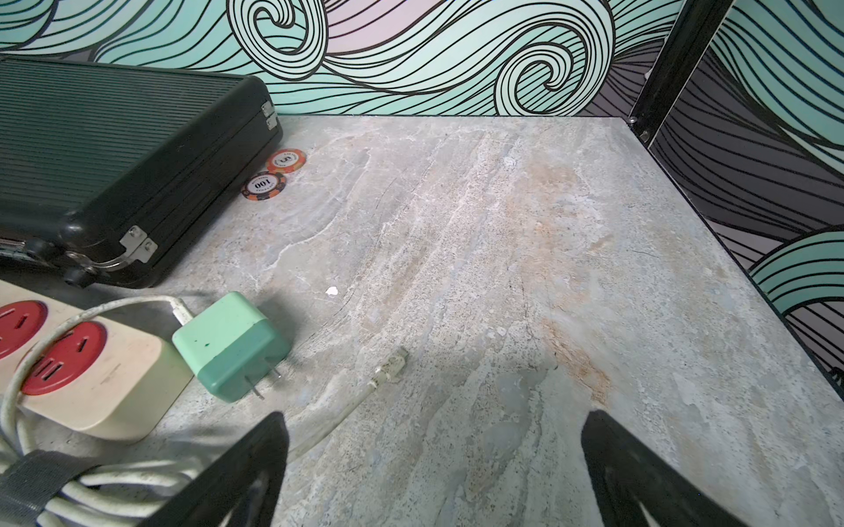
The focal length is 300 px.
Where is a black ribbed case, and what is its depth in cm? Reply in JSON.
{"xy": [130, 149], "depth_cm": 21.2}
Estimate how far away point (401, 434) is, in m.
0.165
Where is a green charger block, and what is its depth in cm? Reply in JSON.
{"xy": [230, 344], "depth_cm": 16.7}
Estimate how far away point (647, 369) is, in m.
0.193
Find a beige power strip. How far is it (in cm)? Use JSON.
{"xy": [112, 403], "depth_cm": 14.7}
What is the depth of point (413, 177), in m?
0.313
